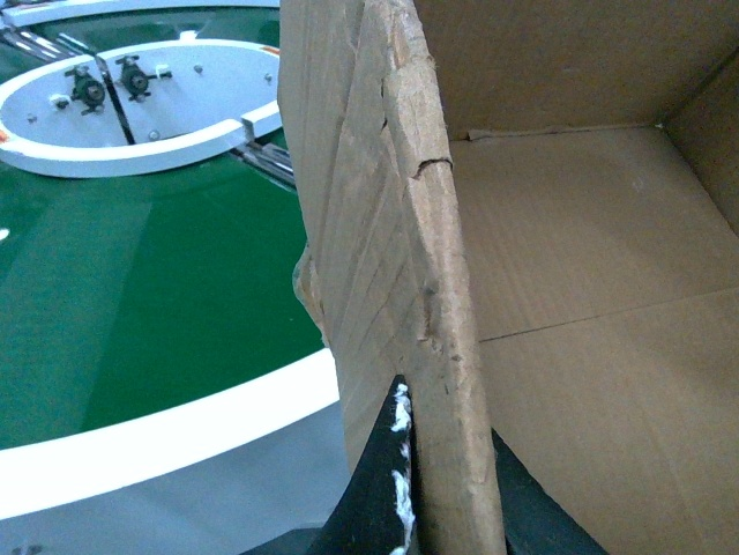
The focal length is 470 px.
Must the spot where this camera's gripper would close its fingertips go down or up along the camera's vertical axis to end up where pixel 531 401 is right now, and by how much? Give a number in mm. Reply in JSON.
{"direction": "down", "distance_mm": 41}

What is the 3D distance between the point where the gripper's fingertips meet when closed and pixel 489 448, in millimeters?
33

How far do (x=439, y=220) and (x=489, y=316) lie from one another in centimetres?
21.7

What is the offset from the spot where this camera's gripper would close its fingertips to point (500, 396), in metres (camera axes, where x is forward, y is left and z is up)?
(0.159, -0.058, -0.038)

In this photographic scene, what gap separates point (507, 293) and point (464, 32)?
150 millimetres

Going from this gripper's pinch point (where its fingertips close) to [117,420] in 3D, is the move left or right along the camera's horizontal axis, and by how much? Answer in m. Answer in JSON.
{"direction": "left", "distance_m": 0.262}

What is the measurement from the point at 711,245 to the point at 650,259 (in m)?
0.055

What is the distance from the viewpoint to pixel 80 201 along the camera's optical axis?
0.720 metres

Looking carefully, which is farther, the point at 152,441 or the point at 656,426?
the point at 152,441

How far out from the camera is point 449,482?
7.4cm

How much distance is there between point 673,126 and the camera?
1.232 ft

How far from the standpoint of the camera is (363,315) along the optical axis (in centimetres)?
13.2

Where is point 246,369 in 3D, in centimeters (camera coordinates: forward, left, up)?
(48.7, 14.0, -8.6)

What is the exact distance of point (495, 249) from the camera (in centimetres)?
30.3

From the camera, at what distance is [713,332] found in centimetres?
29.9

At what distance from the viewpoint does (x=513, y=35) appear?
0.861ft

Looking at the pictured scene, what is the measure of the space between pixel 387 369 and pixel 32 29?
1720mm

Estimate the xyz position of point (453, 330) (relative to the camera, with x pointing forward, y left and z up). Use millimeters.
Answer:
(67, -10, -6)

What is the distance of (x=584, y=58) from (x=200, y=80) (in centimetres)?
114.4

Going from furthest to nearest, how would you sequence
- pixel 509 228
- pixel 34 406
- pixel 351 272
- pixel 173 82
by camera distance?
pixel 173 82, pixel 34 406, pixel 509 228, pixel 351 272

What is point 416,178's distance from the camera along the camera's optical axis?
75 millimetres

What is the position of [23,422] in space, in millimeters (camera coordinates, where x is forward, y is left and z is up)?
(445, 343, -130)

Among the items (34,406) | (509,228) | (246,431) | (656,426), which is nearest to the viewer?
(656,426)

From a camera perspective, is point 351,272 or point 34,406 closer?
point 351,272

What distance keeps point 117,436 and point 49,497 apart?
0.056 meters

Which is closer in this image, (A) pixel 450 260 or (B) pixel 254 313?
(A) pixel 450 260

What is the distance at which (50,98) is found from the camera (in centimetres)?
99.3
